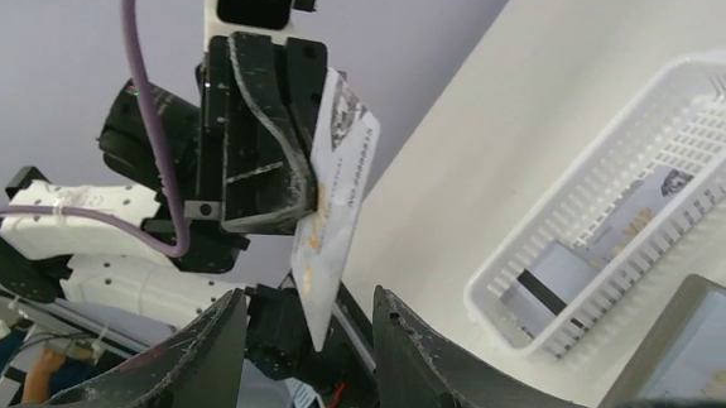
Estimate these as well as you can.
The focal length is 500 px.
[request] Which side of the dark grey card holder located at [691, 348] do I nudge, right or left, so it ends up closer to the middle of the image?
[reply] right
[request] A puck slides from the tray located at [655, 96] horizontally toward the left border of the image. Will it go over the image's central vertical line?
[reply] yes
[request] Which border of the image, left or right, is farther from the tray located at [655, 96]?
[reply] left
